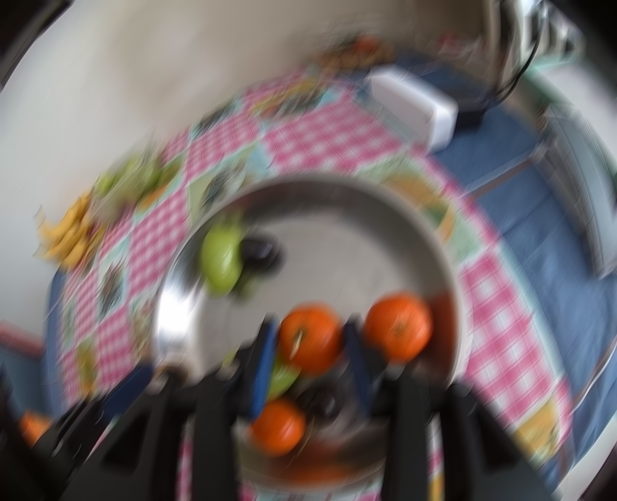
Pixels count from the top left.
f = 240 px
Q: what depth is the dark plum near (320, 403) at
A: Approximately 12.2 cm.
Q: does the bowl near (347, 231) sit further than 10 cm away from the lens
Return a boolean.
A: True
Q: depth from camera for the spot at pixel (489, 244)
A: It's roughly 13.8 cm from the lens.
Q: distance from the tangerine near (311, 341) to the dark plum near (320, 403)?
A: approx 4.7 cm
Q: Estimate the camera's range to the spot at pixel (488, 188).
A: Estimated at 15.3 cm.
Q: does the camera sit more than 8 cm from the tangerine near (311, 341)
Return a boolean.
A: True
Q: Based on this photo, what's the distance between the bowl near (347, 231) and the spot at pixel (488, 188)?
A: approx 13.6 cm
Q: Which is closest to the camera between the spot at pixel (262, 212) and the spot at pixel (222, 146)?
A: The spot at pixel (262, 212) is in front.
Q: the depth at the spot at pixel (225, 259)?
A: It's about 17.1 cm away.
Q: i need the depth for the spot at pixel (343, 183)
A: Maybe 16.1 cm.
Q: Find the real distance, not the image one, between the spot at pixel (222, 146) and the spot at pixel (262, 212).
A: Best guess: 16.2 cm.
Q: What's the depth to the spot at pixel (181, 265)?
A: Roughly 18.8 cm.
